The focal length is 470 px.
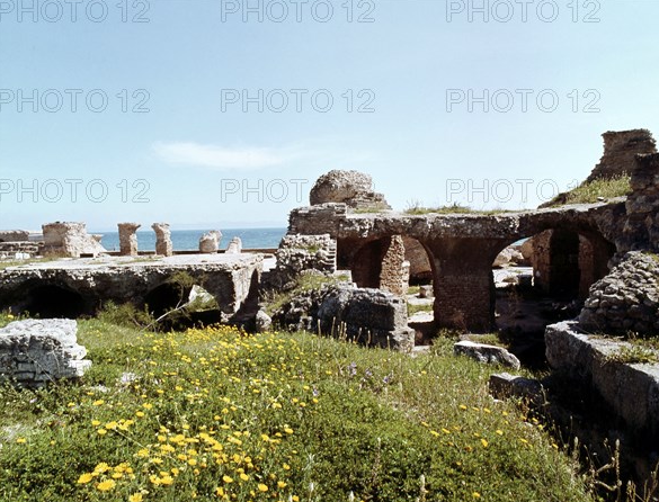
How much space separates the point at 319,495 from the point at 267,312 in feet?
25.5

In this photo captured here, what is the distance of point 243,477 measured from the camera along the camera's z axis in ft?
11.4

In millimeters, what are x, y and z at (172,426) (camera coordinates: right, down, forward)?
(-1501, 1681, 4515)

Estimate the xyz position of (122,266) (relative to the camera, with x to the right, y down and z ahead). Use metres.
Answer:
(-6.56, 0.48, 14.94)

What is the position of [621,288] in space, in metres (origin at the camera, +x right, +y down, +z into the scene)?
(4.43, 0.57, 7.13)

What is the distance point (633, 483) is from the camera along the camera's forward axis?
453 cm

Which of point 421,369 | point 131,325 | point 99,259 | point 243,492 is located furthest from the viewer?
point 99,259

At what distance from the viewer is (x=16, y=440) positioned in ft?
13.5

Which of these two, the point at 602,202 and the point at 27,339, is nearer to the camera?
the point at 27,339

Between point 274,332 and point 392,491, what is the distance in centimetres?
639

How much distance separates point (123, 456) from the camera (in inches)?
151

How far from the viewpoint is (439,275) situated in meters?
15.3

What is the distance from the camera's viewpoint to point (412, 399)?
6063mm

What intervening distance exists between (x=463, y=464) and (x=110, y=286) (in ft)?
43.0

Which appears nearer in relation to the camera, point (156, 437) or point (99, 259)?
point (156, 437)

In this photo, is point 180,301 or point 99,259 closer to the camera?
point 180,301

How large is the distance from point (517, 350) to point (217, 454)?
10606 millimetres

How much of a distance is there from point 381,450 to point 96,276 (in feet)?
41.9

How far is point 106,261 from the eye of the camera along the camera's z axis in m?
17.1

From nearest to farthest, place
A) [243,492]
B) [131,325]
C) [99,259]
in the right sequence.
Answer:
[243,492]
[131,325]
[99,259]

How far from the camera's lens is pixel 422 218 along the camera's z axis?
49.6 ft

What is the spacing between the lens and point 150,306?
16121 mm

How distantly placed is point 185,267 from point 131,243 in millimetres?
12642
